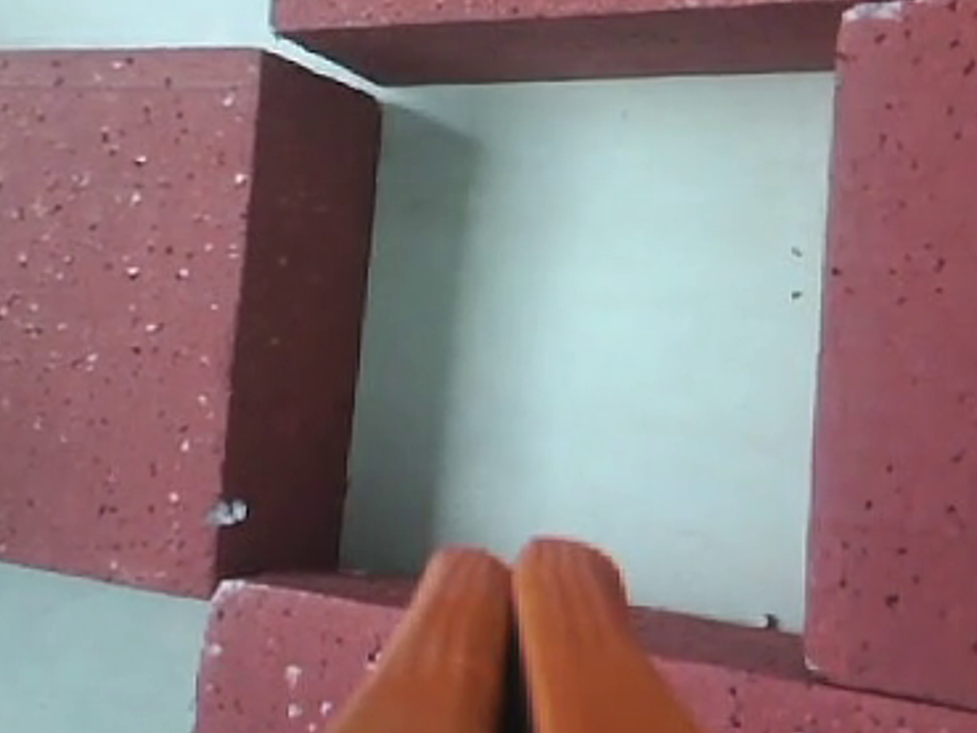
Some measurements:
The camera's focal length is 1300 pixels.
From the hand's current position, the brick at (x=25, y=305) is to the left.
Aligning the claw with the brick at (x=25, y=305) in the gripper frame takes 11.4 centimeters left and 3.7 centimeters down.
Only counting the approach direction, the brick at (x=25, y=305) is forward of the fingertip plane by 18.8 centimeters.
